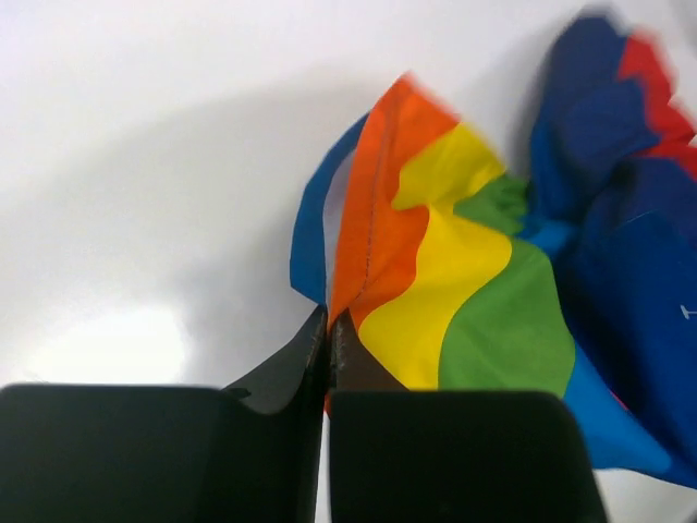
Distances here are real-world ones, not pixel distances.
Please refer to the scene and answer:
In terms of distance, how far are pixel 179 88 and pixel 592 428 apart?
1.133 ft

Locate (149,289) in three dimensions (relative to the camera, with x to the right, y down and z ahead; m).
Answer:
(-0.138, 0.016, 0.296)

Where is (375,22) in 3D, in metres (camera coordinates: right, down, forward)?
(0.023, -0.213, 0.373)

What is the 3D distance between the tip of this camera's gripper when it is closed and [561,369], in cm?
13.9

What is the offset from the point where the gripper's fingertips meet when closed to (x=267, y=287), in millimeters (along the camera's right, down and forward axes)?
(-55, -1, 171)

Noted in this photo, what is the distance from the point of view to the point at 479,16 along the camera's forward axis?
409 mm

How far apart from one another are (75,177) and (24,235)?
0.050 metres

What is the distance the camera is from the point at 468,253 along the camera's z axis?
22.2 centimetres

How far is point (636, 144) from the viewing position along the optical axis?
32.6 centimetres

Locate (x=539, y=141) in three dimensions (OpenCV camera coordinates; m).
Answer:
(0.158, -0.103, 0.351)

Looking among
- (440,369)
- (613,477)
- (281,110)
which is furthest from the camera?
(613,477)

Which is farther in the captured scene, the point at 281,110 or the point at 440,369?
the point at 281,110

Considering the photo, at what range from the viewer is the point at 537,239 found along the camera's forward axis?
311 mm

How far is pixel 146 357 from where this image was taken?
0.290m

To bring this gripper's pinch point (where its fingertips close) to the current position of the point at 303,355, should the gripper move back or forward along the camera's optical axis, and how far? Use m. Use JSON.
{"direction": "back", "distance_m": 0.051}

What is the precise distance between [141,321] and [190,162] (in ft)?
0.389

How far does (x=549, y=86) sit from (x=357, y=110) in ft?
0.545

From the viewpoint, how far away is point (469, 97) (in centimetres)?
39.6

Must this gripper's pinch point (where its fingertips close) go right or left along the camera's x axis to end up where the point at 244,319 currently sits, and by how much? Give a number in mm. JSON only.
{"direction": "left", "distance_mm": 70}

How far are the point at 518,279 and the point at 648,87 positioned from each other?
0.828 feet

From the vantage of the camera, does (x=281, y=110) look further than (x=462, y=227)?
Yes

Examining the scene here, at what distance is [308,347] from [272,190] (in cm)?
24.3

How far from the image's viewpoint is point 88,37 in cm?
30.0

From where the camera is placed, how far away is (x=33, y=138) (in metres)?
0.283

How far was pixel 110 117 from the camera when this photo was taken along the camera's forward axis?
299mm

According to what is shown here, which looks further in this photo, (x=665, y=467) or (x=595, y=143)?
(x=595, y=143)

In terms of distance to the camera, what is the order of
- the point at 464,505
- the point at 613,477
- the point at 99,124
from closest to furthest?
the point at 464,505, the point at 99,124, the point at 613,477
